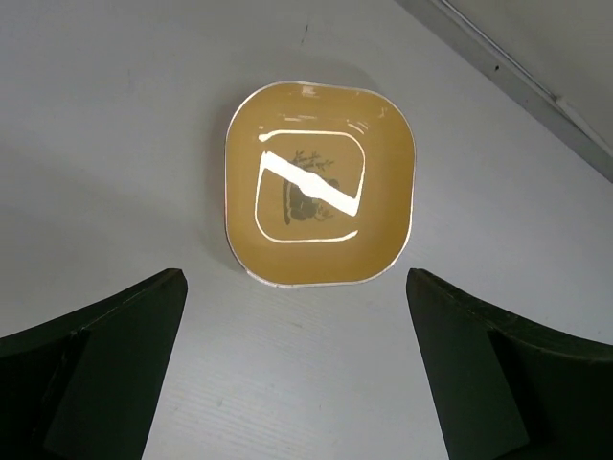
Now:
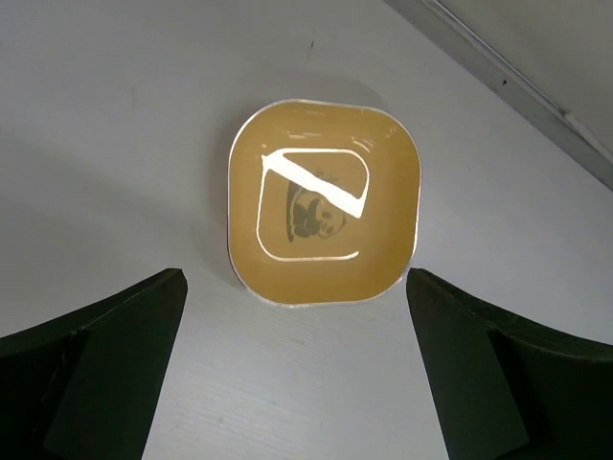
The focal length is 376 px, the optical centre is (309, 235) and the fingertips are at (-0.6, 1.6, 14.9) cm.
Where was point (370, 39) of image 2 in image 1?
[364, 24]
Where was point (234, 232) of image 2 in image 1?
[231, 215]
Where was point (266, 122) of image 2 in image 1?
[262, 104]
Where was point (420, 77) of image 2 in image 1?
[414, 61]
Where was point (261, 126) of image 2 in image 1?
[257, 108]
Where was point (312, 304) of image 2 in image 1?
[310, 285]
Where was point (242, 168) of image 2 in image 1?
[239, 150]
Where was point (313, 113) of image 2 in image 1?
[308, 95]
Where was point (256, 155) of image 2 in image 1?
[252, 137]
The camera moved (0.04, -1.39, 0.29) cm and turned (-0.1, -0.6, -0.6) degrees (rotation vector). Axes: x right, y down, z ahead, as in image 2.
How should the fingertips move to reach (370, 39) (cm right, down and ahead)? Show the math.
Match in image 1: (364, 24)
Lens distortion: small
With the camera's turn undone = (364, 24) rotated by (0.1, 0.6, 0.6) degrees = (370, 23)
Shift in y = 23 - 39 = -16 px
Pixels from centre = 23 - 235 = -212 px
Depth = (focal length * move down - pixels from centre * move ahead) / shift = (376 * (-1.39) - (-212) * 0.29) / (-16) = (-522.64 - (-61.48)) / (-16) = -461.16 / (-16) = 28.8 cm
Right of the camera = (x - centre x) * depth / focal length = (370 - 309) * 28.8 / 376 = 4.7 cm
Down from the camera = (y - centre y) * depth / focal length = (39 - 235) * 28.8 / 376 = -15.0 cm
Offset = (right, down, depth) - fingertips = (4.7, -15.0, 28.8) - (-0.6, 1.6, 14.9) = (5.3, -16.6, 13.9) cm
Is that point where the fingertips would close? no
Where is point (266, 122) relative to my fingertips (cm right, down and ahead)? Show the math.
Match in image 1: (262, 104)
Lens distortion: small
With the camera's turn undone = (262, 104) rotated by (0.1, 0.6, 0.6) degrees = (267, 103)
Shift in y = 103 - 122 = -19 px
Pixels from centre = 103 - 235 = -132 px
Depth = (focal length * move down - pixels from centre * move ahead) / shift = (376 * (-1.39) - (-132) * 0.29) / (-19) = (-522.64 - (-38.28)) / (-19) = -484.36 / (-19) = 25.5 cm
Right of the camera = (x - centre x) * depth / focal length = (266 - 309) * 25.5 / 376 = -2.9 cm
Down from the camera = (y - centre y) * depth / focal length = (122 - 235) * 25.5 / 376 = -7.7 cm
Offset = (right, down, depth) - fingertips = (-2.9, -7.7, 25.5) - (-0.6, 1.6, 14.9) = (-2.3, -9.3, 10.6) cm
Is that point where the fingertips would close? no
